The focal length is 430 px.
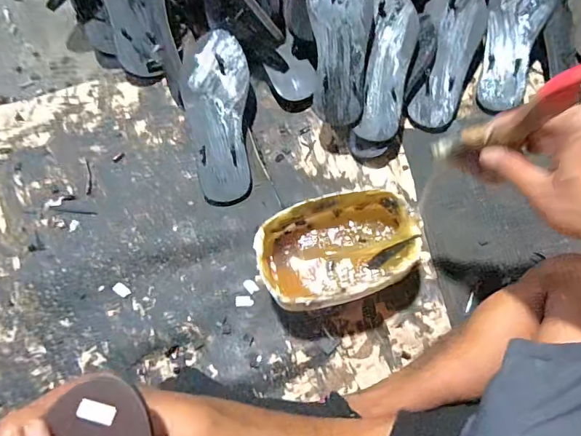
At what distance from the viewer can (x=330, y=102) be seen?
1.959ft

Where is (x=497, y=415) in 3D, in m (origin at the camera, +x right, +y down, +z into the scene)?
(0.210, 0.199, 0.409)

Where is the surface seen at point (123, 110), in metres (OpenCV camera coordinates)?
(-0.258, -0.171, 0.711)

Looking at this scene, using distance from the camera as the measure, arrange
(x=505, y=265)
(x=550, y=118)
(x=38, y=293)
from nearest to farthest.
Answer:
(x=550, y=118), (x=505, y=265), (x=38, y=293)

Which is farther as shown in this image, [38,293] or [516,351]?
[38,293]

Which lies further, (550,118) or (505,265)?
(505,265)

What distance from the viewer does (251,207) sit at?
2.071ft

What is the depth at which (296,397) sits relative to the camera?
0.550 meters

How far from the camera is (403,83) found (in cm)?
58.7

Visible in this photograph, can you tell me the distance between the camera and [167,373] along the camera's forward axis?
1.887 feet

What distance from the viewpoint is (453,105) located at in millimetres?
622

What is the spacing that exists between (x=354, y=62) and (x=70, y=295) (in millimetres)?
495

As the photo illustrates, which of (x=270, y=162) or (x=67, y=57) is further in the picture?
(x=67, y=57)

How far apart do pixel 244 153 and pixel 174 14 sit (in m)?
0.235

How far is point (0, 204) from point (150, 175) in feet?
0.691

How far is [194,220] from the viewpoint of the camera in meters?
0.633

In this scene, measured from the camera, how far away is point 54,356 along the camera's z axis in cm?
59.2

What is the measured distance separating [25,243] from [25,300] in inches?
3.23

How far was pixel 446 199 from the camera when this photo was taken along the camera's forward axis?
0.590m

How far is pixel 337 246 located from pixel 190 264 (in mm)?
205

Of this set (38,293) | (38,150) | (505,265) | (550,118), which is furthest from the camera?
(38,150)

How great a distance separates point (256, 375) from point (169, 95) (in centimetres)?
45.2

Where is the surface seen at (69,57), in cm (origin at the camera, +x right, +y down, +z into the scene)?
(-36.0, -26.7, 75.6)
